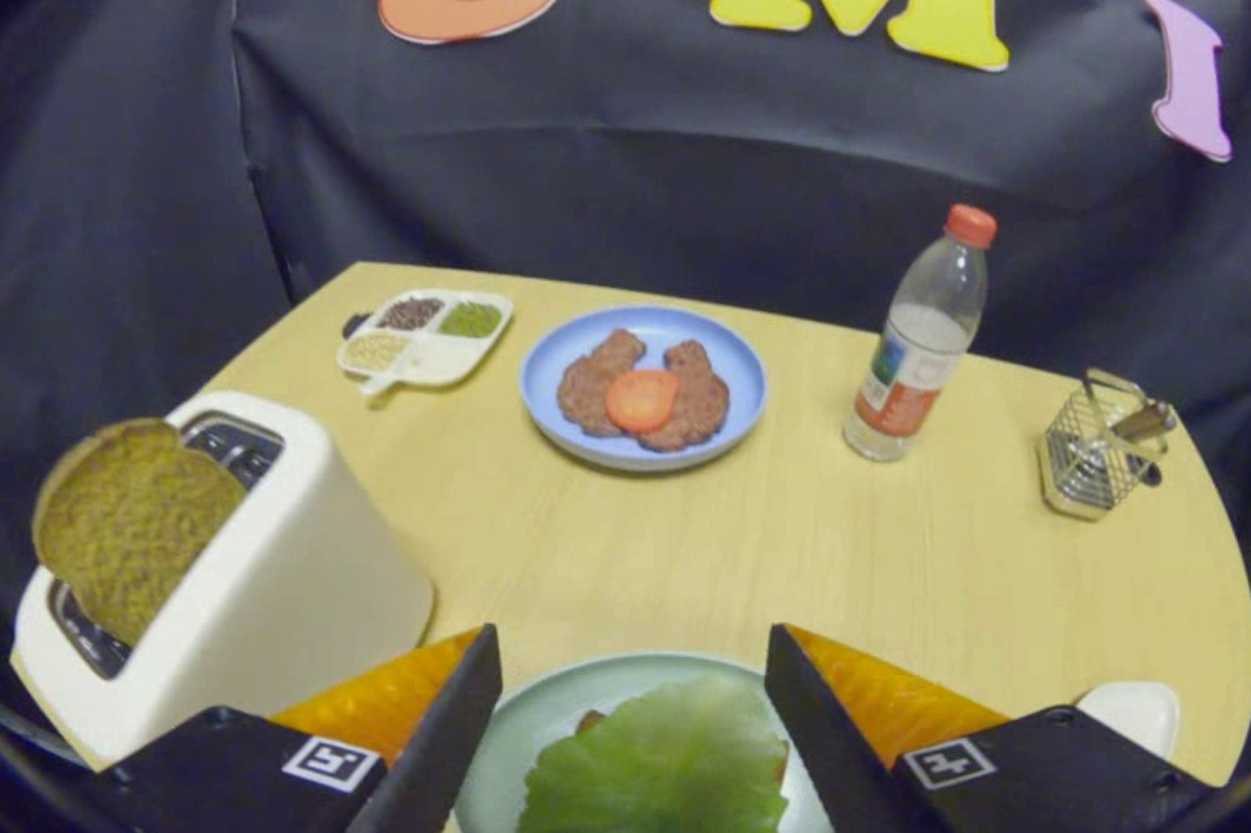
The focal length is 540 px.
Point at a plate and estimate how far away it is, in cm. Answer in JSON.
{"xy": [661, 323], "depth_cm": 53.8}
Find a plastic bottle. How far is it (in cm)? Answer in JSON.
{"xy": [934, 318], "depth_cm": 32.2}
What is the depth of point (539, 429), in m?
0.450
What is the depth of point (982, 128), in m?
0.467
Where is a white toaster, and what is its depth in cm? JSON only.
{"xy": [298, 606], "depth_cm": 18.0}
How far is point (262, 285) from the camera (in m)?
0.741
